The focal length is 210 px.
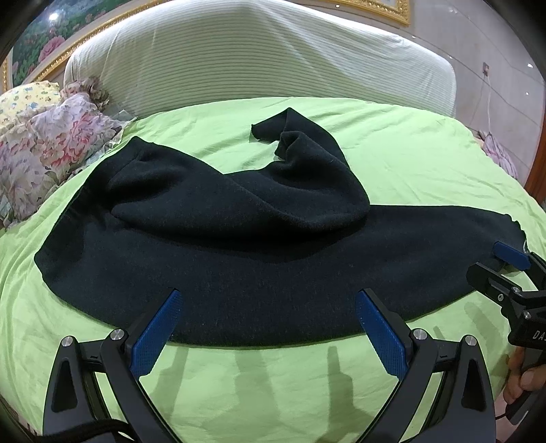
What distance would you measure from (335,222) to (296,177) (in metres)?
0.08

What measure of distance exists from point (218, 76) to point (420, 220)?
1.777ft

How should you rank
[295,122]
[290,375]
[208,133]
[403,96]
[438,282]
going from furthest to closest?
[403,96], [208,133], [295,122], [438,282], [290,375]

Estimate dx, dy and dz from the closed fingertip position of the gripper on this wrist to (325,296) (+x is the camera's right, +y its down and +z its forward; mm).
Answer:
(41, 17, 19)

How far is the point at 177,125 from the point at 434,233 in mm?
527

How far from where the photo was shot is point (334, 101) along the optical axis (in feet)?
1.40

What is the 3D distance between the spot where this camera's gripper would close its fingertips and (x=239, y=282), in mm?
38

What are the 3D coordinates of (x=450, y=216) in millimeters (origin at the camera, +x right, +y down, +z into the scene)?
(219, -14, 185)

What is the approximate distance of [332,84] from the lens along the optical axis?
0.45 m

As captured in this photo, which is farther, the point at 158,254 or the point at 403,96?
the point at 403,96

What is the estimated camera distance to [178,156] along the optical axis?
220mm

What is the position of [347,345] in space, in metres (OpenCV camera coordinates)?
(0.054, 0.083, 0.124)

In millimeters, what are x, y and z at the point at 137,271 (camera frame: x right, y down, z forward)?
(-119, 39, 158)

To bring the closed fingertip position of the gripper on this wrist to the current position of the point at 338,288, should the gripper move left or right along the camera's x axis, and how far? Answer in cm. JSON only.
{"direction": "right", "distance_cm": 5.3}

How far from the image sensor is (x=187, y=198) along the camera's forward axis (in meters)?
0.19

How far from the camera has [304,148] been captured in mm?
226

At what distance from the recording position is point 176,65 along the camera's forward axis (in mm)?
366

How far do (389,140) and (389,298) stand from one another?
0.998 feet

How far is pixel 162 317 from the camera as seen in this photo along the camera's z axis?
0.271ft

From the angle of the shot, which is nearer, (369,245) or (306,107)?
(369,245)

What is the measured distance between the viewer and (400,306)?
13.9cm

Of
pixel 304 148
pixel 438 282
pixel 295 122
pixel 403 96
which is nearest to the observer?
pixel 438 282

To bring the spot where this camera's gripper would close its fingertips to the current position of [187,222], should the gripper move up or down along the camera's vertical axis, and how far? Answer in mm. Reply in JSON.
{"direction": "up", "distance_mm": 40}

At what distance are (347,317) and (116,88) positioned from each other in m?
0.66

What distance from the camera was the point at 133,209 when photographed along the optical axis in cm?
19.1

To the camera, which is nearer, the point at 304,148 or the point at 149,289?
the point at 149,289

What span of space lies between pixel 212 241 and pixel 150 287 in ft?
0.23
